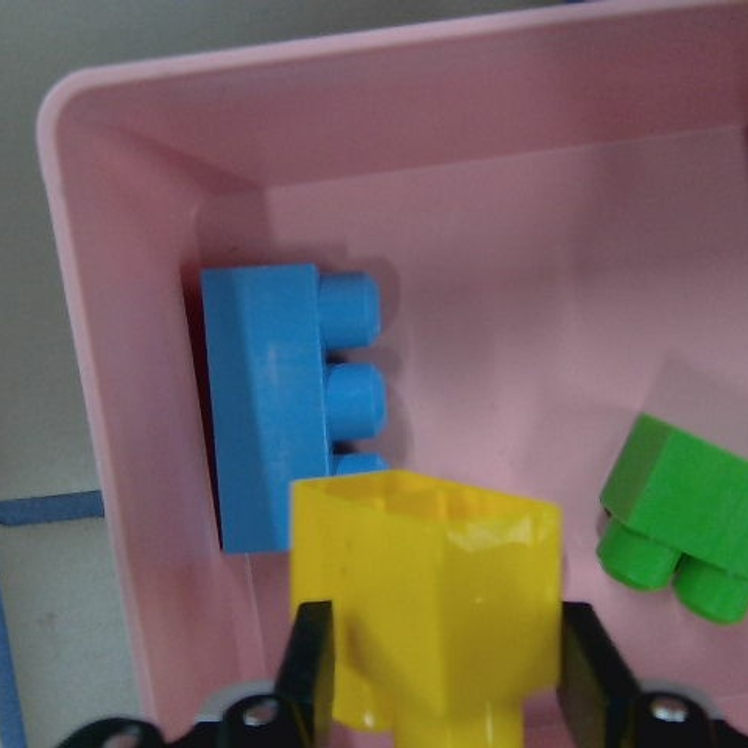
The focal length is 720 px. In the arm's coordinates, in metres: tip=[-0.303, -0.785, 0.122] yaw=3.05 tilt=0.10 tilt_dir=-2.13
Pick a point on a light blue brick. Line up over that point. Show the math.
Light blue brick: pixel (271, 405)
Going straight down, the gripper lands at: (454, 636)
Error right in the picture ≈ -0.051 m
Error up in the picture ≈ 0.048 m
Picture right, in the arm's axes = (cos(yaw), sin(yaw)) = (cos(3.05), sin(3.05)) = (-0.996, 0.091)
Picture up, in the arm's axes = (-sin(yaw), cos(yaw)) = (-0.091, -0.996)
Move = error right × picture right + error up × picture up = -0.051 × (-0.996, 0.091) + 0.048 × (-0.091, -0.996) = (0.046, -0.052) m
Target = tip + move = (-0.303, -0.785) + (0.046, -0.052) = (-0.257, -0.837) m
Length of the move = √(0.046² + (-0.052)²) = 0.069 m
Already lined up (within 0.02 m)? 0.069 ≥ 0.02, so no
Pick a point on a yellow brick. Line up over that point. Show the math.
Yellow brick: pixel (426, 599)
Going straight down, the gripper lands at: (454, 636)
Error right in the picture ≈ -0.008 m
Error up in the picture ≈ 0.018 m
Picture right, in the arm's axes = (cos(yaw), sin(yaw)) = (cos(3.05), sin(3.05)) = (-0.996, 0.091)
Picture up, in the arm's axes = (-sin(yaw), cos(yaw)) = (-0.091, -0.996)
Move = error right × picture right + error up × picture up = -0.008 × (-0.996, 0.091) + 0.018 × (-0.091, -0.996) = (0.006, -0.019) m
Target = tip + move = (-0.303, -0.785) + (0.006, -0.019) = (-0.297, -0.804) m
Length of the move = √(0.006² + (-0.019)²) = 0.01992 m
Already lined up (within 0.02 m)? 0.01992 < 0.02, so yes
